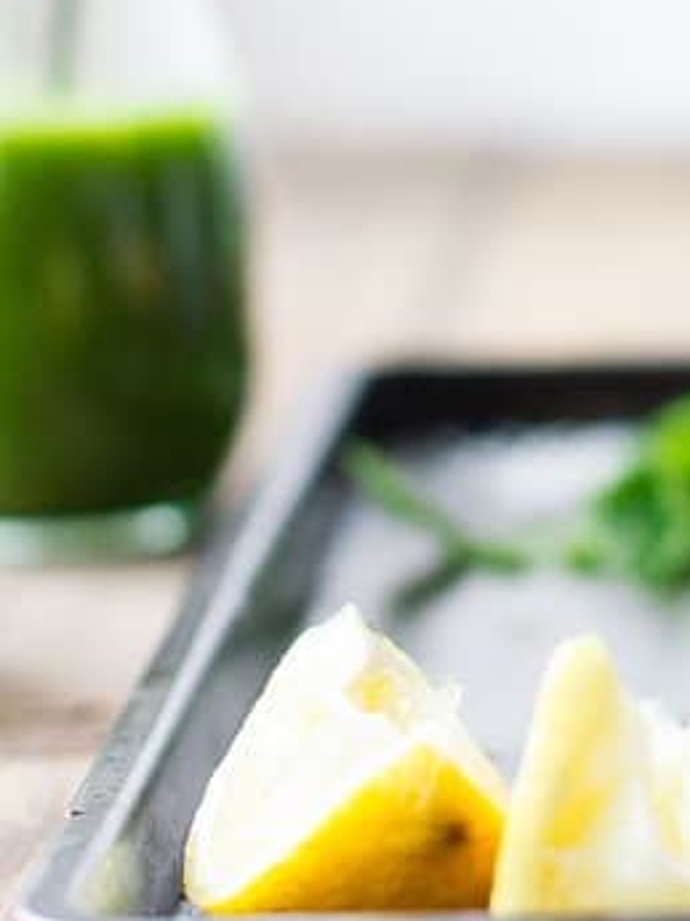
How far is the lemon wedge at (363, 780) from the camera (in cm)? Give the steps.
Edges: (193, 816), (505, 816)
True size ≈ 3.9 cm
Apparent size = 505 - 193 = 312 px
Focal length ≈ 5420 px
Distance = focal length × true size / apparent size = 5420 × 3.9 / 312 = 67.8 cm
